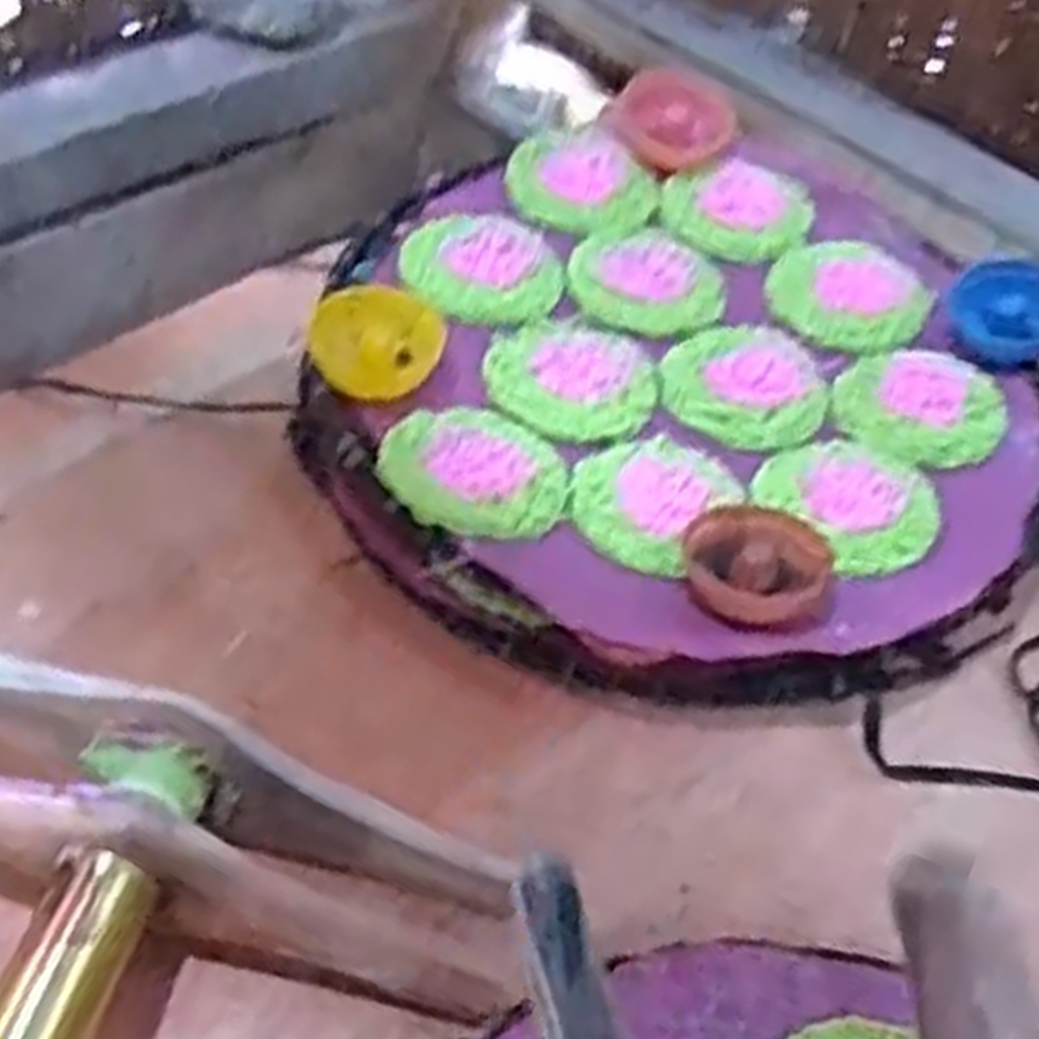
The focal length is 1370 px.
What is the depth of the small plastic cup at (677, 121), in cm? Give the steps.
Opposite edges: (632, 76), (721, 154)
Physical size ≈ 6.6 cm
Size in the image = √((721 − 632)² + (154 − 76)²) = 118 px
Distance from the camera = focal length × physical size / size in the image = 1370 × 6.6 / 118 = 76.6 cm
